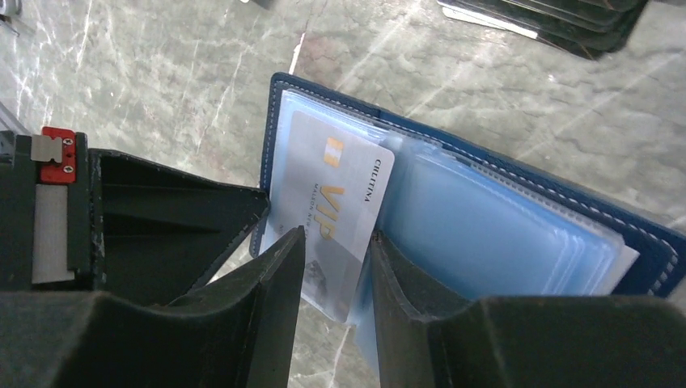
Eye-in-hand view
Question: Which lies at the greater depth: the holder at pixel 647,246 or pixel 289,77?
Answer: pixel 289,77

